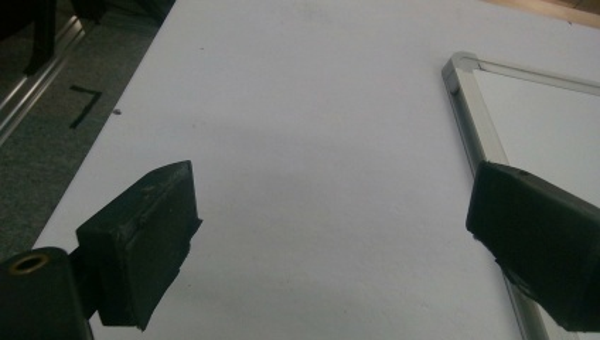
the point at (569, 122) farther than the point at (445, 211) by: 60 mm
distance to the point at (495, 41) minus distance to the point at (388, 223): 138 mm
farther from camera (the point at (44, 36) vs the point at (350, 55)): the point at (44, 36)
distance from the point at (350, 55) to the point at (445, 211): 138 mm
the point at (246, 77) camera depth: 205 mm
